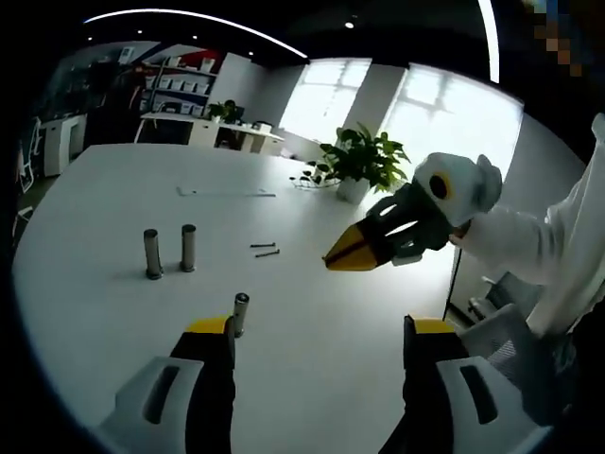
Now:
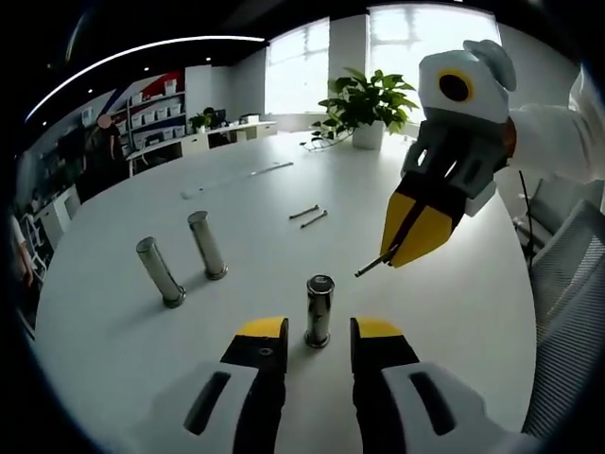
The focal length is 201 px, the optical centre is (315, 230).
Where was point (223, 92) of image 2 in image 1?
[250, 90]
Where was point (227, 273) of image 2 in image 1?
[194, 270]
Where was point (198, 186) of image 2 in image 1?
[192, 187]
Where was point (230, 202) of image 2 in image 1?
[213, 214]
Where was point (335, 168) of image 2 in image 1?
[307, 212]
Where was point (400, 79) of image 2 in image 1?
[400, 148]
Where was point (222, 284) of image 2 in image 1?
[190, 277]
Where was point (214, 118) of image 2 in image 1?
[231, 112]
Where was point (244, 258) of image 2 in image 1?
[209, 264]
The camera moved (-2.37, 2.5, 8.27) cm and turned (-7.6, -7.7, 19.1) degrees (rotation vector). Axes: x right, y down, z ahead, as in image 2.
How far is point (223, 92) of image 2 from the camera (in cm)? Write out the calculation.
In image 1: (250, 90)
Lens distortion: too large to triangulate
Depth ≈ 391.2 cm
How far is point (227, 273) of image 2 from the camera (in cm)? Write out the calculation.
In image 1: (194, 270)
Lens distortion: too large to triangulate
Depth ≈ 18.5 cm
